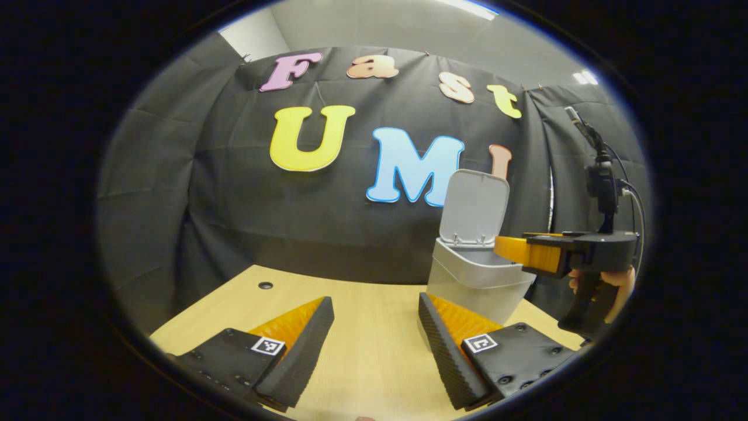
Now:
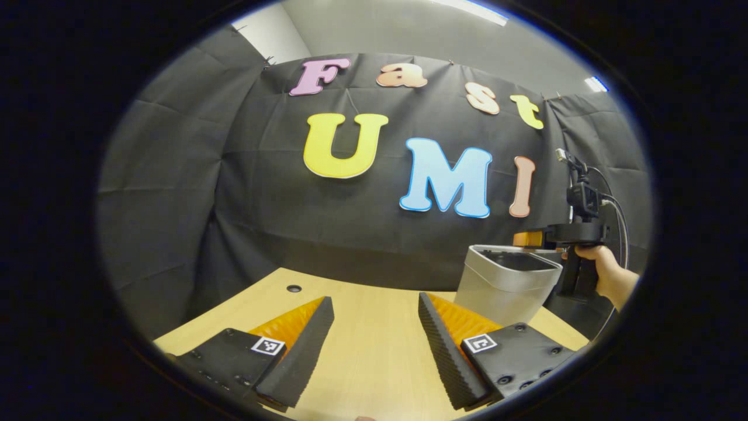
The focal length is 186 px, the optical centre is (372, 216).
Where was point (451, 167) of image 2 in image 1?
[420, 156]
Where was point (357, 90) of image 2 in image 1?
[326, 83]
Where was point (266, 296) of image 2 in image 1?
[239, 293]
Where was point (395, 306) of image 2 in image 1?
[369, 300]
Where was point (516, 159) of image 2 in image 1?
[491, 147]
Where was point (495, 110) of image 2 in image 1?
[470, 99]
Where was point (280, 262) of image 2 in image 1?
[253, 259]
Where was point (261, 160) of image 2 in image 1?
[231, 157]
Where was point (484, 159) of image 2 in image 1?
[456, 147]
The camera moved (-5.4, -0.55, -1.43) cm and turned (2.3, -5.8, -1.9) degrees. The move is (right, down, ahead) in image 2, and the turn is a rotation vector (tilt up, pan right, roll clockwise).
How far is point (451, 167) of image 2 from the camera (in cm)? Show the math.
Same point in image 1: (420, 156)
Lens distortion: too large to triangulate
Depth by eye ≈ 69.7 cm
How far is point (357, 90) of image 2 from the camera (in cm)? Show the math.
Same point in image 1: (326, 83)
Lens distortion: too large to triangulate
Depth by eye ≈ 70.3 cm
